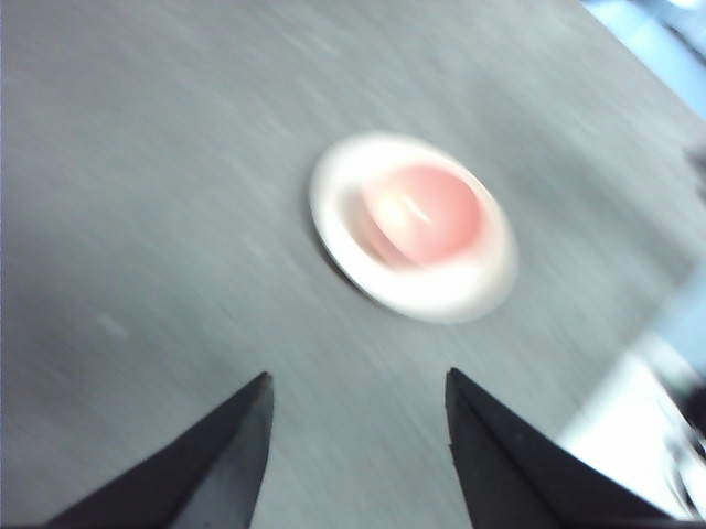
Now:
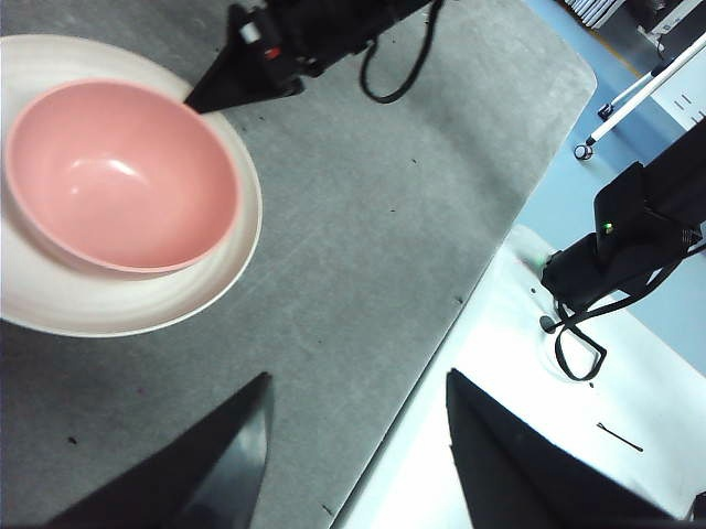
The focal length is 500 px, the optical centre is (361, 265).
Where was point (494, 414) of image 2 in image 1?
on the gripper
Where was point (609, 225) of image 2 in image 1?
out of view
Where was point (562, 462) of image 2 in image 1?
on the gripper
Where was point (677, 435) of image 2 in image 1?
out of view
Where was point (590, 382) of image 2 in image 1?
out of view
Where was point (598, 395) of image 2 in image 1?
out of view
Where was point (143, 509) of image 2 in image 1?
on the gripper
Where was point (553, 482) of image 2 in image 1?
on the gripper
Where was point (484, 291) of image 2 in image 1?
[612, 407]
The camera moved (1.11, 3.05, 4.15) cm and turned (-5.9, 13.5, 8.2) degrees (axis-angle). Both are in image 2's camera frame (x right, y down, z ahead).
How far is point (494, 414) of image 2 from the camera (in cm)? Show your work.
Match in image 1: it moves with the camera, so can't triangulate
Depth by eye ≈ 9.7 cm
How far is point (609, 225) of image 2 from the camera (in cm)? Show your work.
Match in image 1: out of view, so can't triangulate
Depth by eye ≈ 46.1 cm
